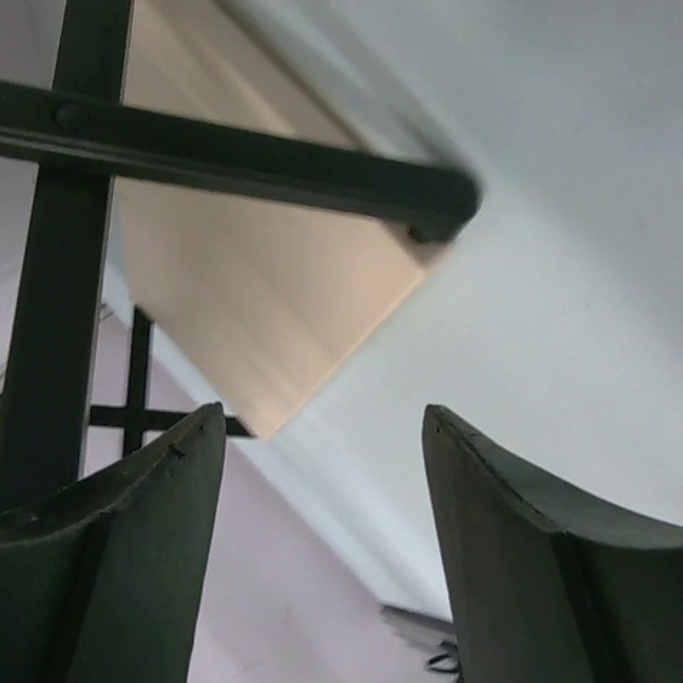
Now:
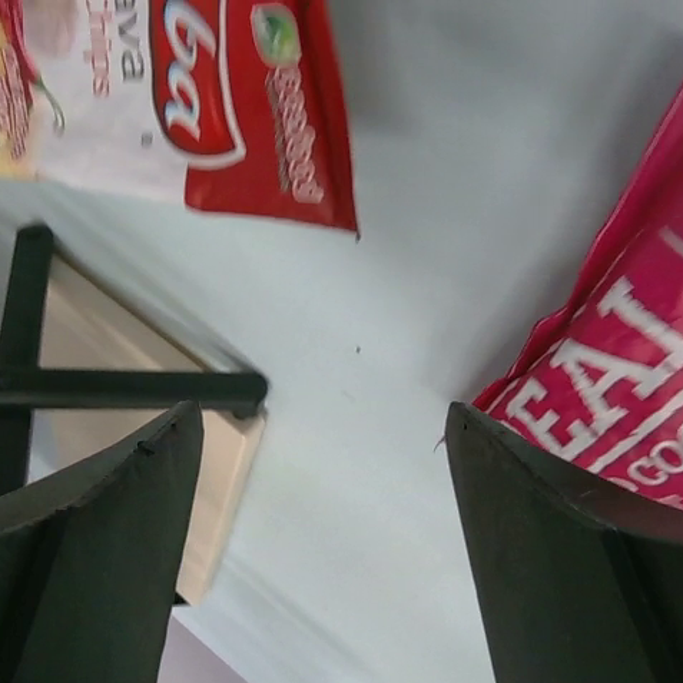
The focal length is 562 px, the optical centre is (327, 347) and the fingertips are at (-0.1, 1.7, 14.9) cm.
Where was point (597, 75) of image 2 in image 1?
out of view
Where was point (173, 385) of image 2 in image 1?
[309, 162]
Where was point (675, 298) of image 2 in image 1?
out of view
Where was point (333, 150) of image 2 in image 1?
out of view
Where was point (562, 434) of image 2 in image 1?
out of view
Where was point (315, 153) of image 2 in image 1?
out of view
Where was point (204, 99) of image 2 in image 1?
out of view
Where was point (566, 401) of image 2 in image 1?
out of view
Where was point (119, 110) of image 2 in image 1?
out of view
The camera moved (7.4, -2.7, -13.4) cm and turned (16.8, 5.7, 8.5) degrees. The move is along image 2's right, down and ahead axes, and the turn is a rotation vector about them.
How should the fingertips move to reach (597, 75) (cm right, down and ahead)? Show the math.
Match in image 1: out of view, so can't triangulate
Estimated depth ≈ 18.1 cm
Right of the camera ≈ 8.8 cm
Down from the camera ≈ -8.9 cm
From the fingertips = (right, down, depth) - fingertips = (8.8, -8.9, 18.1) - (-0.1, 1.7, 14.9) = (8.9, -10.6, 3.2) cm
Is that point where the fingertips would close? no
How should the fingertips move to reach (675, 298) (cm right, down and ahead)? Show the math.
Match in image 1: out of view, so can't triangulate
Estimated depth ≈ 16.8 cm
Right of the camera = (x - centre x) × depth / focal length = (675 - 327) × 16.8 / 562 = 10.4 cm
Down from the camera = (y - centre y) × depth / focal length = (298 - 347) × 16.8 / 562 = -1.5 cm
From the fingertips = (right, down, depth) - fingertips = (10.4, -1.5, 16.8) - (-0.1, 1.7, 14.9) = (10.5, -3.2, 1.9) cm
Is that point where the fingertips would close? no
